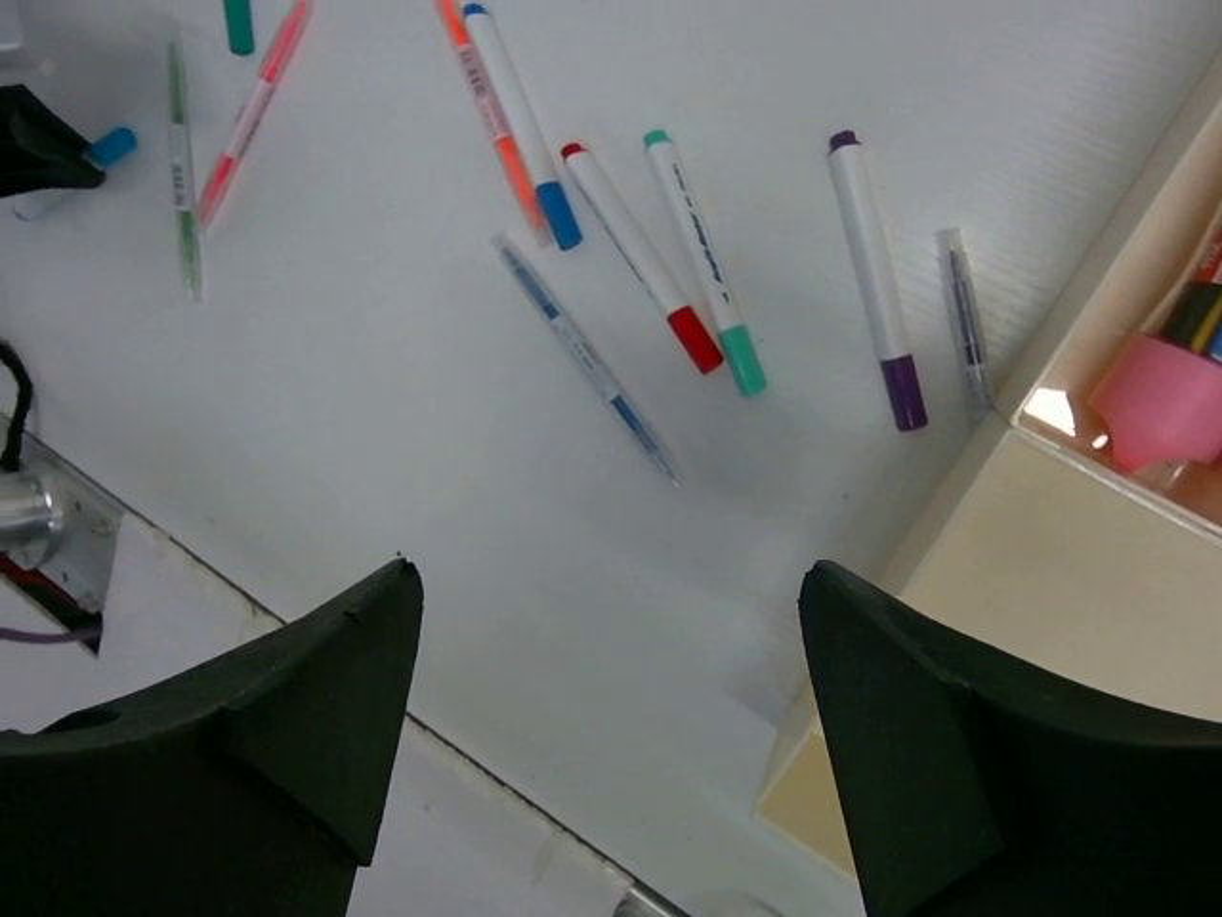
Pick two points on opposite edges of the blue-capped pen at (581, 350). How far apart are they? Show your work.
True size: about 15.0 cm
Edge pixels: (497, 235), (677, 482)
Size in the image = sqrt((677 - 497)^2 + (482 - 235)^2) = 306 px
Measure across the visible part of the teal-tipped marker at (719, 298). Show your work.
True size: about 12.4 cm
Edge pixels: (654, 130), (756, 393)
Size in the image = sqrt((756 - 654)^2 + (393 - 130)^2) = 282 px
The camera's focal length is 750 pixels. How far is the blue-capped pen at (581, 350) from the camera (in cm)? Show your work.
Distance = focal length * true size / size in the image = 750 * 15.0 / 306 = 36.8 cm
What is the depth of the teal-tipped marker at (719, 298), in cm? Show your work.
Distance = focal length * true size / size in the image = 750 * 12.4 / 282 = 33.0 cm
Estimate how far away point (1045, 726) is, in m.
0.067
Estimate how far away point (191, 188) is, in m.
0.441
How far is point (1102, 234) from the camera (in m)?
0.267
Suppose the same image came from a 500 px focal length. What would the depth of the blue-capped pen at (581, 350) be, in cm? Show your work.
Distance = focal length * true size / size in the image = 500 * 15.0 / 306 = 24.5 cm
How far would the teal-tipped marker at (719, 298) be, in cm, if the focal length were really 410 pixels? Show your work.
Distance = focal length * true size / size in the image = 410 * 12.4 / 282 = 18.0 cm
